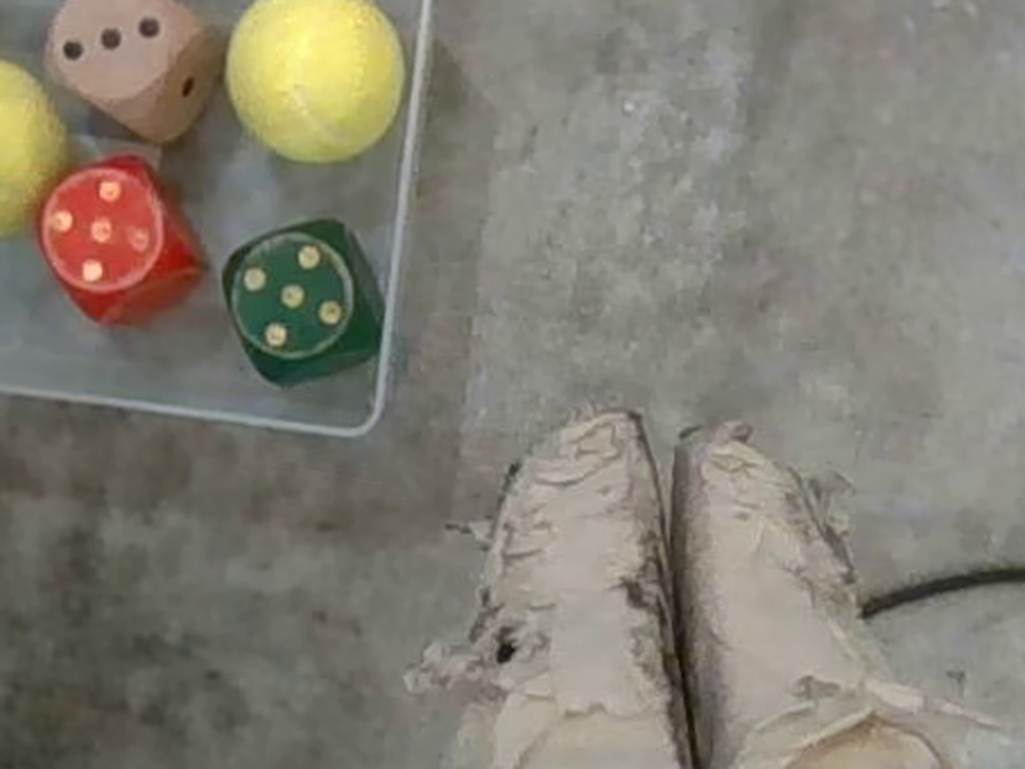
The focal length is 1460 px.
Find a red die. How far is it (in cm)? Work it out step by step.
Pixel: (112, 231)
Opposite edges: (74, 172), (155, 310)
Apparent size = √((155 - 74)² + (310 - 172)²) = 160 px
Physical size ≈ 5.8 cm
Distance from the camera = focal length · physical size / apparent size = 1460 · 5.8 / 160 = 52.9 cm
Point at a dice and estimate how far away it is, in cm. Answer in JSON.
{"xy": [132, 46], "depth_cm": 53.7}
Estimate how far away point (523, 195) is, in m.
0.582
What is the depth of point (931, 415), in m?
0.580
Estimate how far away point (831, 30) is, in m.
0.574
